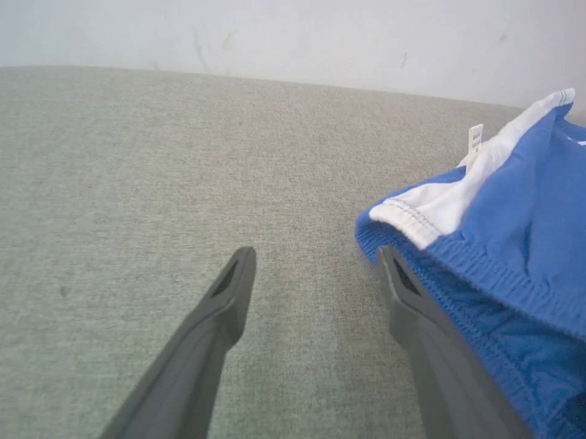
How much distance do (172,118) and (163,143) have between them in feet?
0.112

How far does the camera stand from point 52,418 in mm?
109

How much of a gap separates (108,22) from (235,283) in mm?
445

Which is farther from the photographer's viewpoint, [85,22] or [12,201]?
[85,22]

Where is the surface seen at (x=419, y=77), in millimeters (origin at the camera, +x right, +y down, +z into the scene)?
(182, -207, 424)

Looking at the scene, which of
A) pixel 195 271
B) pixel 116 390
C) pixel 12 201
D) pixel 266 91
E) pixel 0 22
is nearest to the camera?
pixel 116 390

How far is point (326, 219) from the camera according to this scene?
0.569ft

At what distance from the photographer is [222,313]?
0.079 m

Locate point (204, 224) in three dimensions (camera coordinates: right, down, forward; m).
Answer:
(-0.048, 0.003, 0.167)

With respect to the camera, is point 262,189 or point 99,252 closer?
point 99,252

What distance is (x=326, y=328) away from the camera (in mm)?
130

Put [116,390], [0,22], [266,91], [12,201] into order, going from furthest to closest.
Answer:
[0,22] > [266,91] > [12,201] > [116,390]

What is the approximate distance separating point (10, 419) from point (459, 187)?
20.8 cm

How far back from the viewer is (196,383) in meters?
0.065

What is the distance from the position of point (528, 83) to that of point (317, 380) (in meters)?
0.537

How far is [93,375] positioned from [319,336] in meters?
0.089

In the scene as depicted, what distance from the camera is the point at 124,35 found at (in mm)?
398

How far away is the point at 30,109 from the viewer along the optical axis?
24.3 cm

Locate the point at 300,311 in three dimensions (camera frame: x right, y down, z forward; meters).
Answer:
(0.003, 0.042, 0.135)

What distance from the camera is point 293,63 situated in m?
0.417

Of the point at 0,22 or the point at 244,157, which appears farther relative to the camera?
the point at 0,22

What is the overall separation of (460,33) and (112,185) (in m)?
0.438

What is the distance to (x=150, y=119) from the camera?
235 millimetres
